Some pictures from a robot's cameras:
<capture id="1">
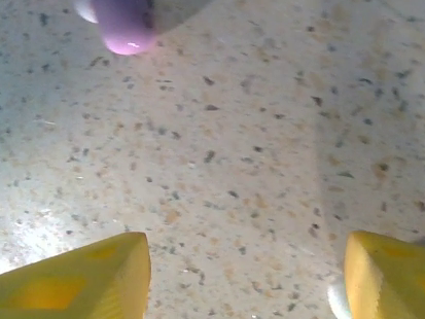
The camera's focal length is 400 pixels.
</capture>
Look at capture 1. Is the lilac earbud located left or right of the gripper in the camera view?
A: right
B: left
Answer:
B
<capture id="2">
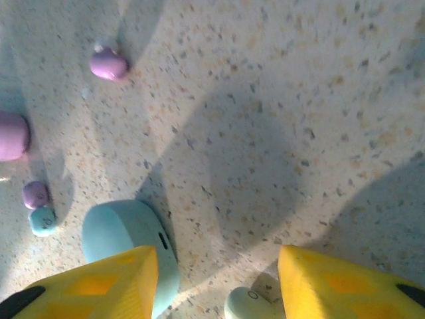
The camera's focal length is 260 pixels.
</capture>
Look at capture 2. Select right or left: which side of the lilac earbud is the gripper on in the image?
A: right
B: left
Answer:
A
